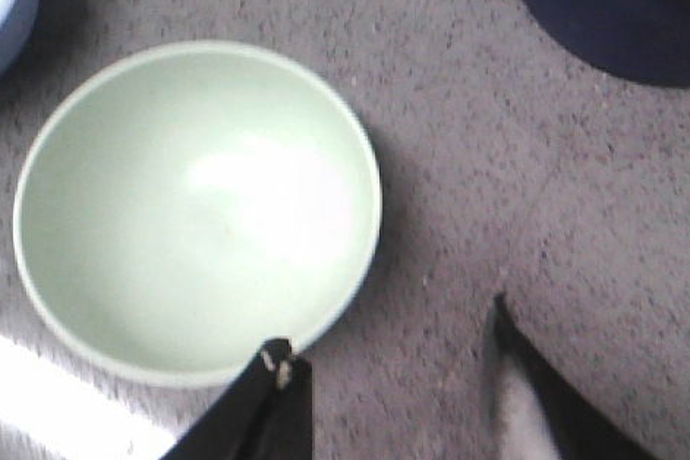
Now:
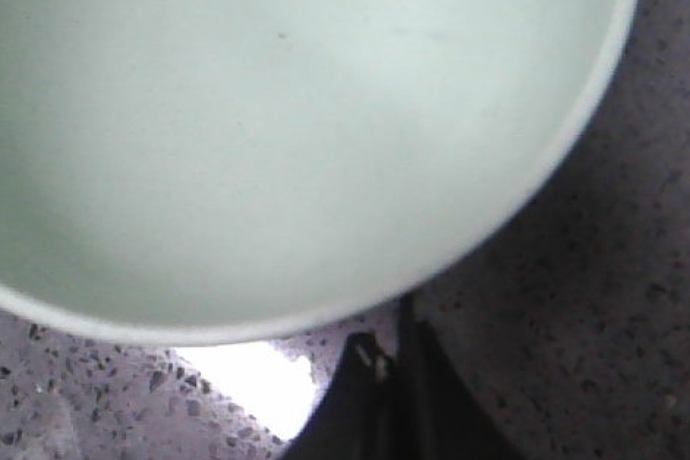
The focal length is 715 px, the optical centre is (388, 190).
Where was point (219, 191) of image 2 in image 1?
[209, 314]
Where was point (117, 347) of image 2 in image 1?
[164, 403]
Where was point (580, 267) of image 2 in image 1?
[394, 328]
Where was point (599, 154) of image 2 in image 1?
[398, 271]
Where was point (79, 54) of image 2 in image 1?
[127, 253]
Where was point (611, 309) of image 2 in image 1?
[411, 347]
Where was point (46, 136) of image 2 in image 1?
[120, 299]
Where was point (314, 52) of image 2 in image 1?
[250, 236]
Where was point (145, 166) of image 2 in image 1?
[169, 307]
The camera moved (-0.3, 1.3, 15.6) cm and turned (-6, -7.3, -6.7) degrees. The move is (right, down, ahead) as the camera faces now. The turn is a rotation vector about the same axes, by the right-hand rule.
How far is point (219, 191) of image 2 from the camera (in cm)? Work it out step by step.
Match in image 1: (209, 314)
Lens distortion: small
With the camera's turn undone = (209, 314) rotated by (6, 7.3, 6.7) degrees = (296, 220)
Parallax in x = 296 - 219 = 77 px
Pixels from centre = 296 - 388 = -92 px
Depth = (focal length · move right - pixels from centre · move ahead) / parallax = (715 · (-0.3) - (-92) · 15.6) / 77 = (-214.5 - (-1435.2)) / 77 = 1220.7 / 77 = 15.9 cm
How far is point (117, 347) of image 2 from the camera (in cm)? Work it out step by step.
Match in image 1: (164, 403)
Lens distortion: small
With the camera's turn undone = (164, 403) rotated by (6, 7.3, 6.7) degrees = (247, 298)
Parallax in x = 247 - 117 = 130 px
Pixels from centre = 247 - 388 = -141 px
Depth = (focal length · move right - pixels from centre · move ahead) / parallax = (715 · (-0.3) - (-141) · 15.6) / 130 = (-214.5 - (-2199.6)) / 130 = 1985.1 / 130 = 15.3 cm
